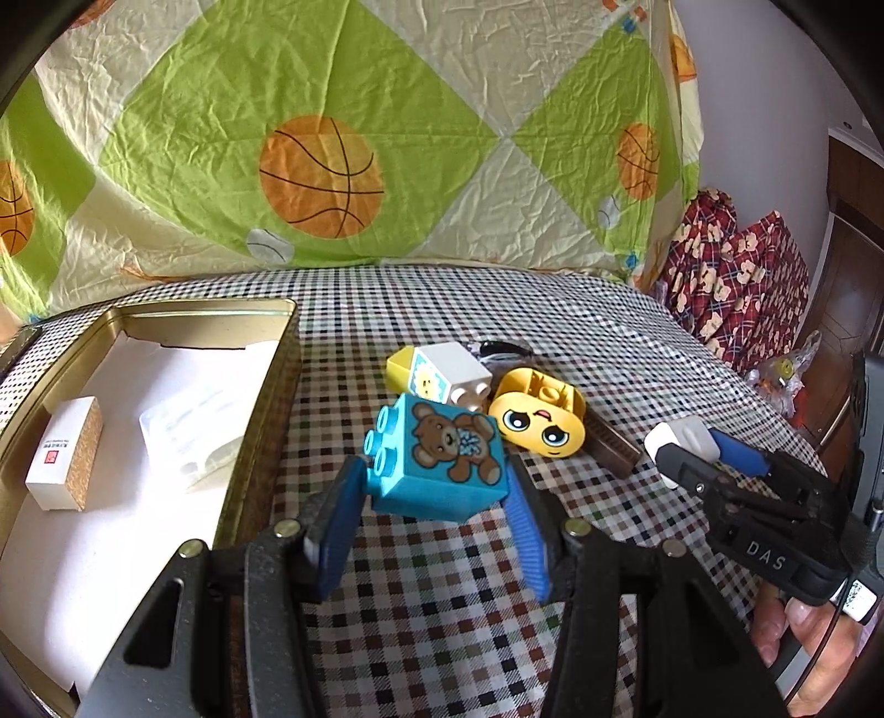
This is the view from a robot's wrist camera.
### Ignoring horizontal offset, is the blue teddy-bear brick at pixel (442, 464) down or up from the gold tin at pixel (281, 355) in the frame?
Down

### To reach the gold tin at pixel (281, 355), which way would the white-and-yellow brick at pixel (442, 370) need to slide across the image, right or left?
Left

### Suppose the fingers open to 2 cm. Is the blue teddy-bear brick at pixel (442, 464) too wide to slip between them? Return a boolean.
True

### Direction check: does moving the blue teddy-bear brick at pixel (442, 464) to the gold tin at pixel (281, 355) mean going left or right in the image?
Left

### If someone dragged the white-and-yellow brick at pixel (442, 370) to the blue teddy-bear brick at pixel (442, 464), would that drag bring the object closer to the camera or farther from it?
Closer

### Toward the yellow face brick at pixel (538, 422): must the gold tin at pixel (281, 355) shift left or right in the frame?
Right

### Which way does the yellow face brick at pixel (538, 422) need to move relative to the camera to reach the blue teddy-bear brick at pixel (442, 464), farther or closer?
Closer

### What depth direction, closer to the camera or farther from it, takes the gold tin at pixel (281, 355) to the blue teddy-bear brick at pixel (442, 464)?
Closer

